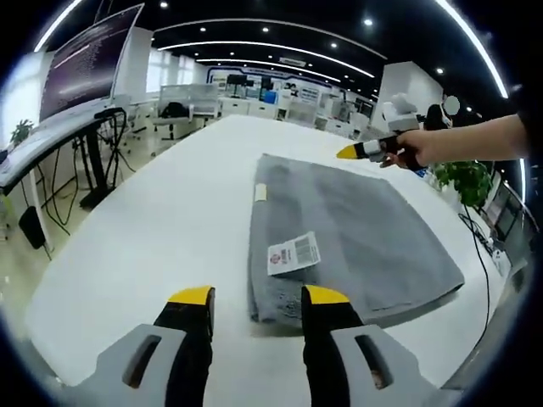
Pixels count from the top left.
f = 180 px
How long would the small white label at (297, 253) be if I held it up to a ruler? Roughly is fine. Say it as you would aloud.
Forty-seven millimetres

